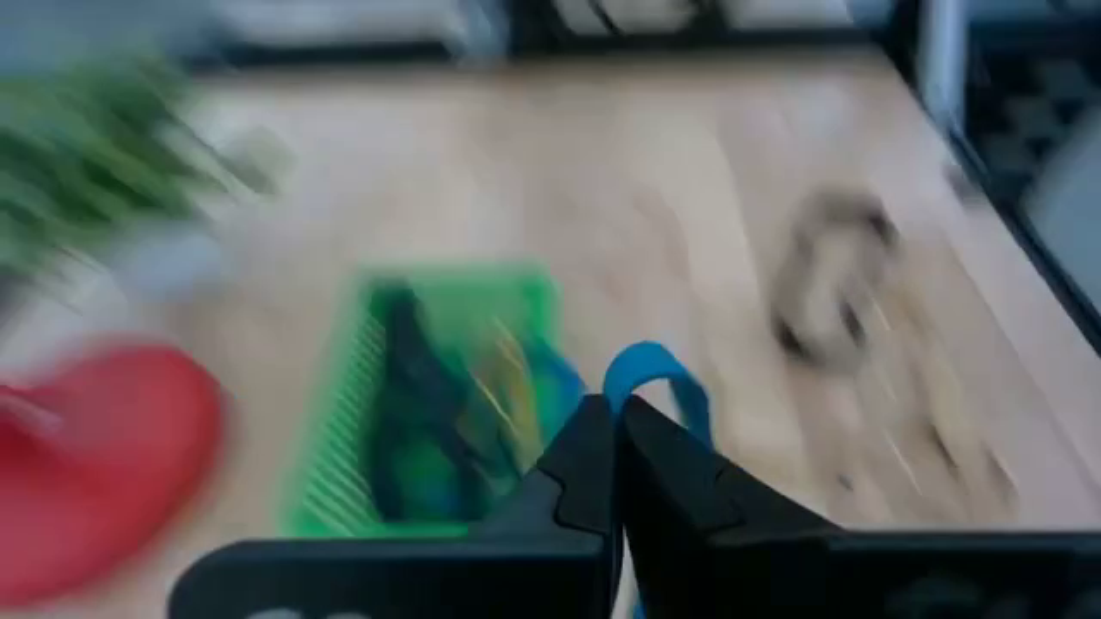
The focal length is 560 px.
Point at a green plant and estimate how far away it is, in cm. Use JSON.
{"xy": [109, 162], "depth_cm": 28.1}
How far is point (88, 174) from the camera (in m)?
0.29
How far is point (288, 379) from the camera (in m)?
0.35
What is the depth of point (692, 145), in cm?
48.2
